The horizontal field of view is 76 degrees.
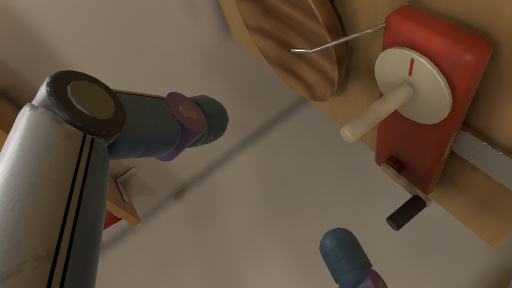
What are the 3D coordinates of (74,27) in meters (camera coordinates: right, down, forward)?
(-0.323, -0.207, 0.583)

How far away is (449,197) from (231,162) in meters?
0.70

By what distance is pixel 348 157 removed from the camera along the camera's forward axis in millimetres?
942

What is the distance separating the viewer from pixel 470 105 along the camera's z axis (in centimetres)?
29.4

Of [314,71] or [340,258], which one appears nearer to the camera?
[340,258]

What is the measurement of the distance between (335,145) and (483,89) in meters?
0.71

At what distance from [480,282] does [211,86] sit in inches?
29.70

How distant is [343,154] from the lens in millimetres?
951

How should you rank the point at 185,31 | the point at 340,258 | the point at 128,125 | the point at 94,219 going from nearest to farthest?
the point at 94,219, the point at 128,125, the point at 340,258, the point at 185,31

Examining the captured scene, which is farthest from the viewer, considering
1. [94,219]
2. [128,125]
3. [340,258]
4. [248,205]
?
[248,205]

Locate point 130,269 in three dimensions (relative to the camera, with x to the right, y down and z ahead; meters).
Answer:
(-0.354, 0.354, 0.925)

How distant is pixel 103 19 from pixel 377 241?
2.513ft

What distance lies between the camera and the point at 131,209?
0.82m

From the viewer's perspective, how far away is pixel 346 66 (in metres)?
0.40

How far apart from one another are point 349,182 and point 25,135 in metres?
0.89

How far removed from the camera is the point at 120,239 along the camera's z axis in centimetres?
98.8

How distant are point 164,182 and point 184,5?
50.8cm

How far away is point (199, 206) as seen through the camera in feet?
3.21

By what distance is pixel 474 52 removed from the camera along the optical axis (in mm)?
231

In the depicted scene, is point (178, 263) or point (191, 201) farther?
point (191, 201)

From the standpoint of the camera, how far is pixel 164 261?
0.91 meters

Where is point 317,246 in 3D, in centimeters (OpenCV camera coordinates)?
(15.5, 25.9, 82.8)

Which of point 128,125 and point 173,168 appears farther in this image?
point 173,168
